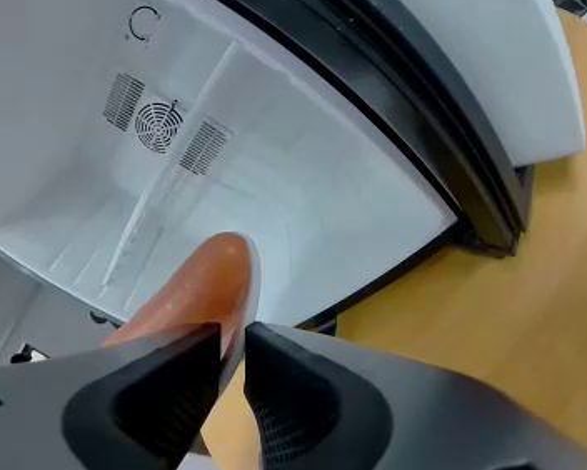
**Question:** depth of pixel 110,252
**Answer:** Roughly 32.6 cm.

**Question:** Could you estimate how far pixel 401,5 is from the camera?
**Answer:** Roughly 7.8 cm.

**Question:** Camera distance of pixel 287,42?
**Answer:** Roughly 10.7 cm.

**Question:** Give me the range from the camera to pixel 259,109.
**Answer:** Roughly 32.1 cm.

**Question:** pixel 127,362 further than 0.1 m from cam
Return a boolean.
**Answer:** False

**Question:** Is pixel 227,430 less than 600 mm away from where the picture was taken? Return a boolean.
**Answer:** True

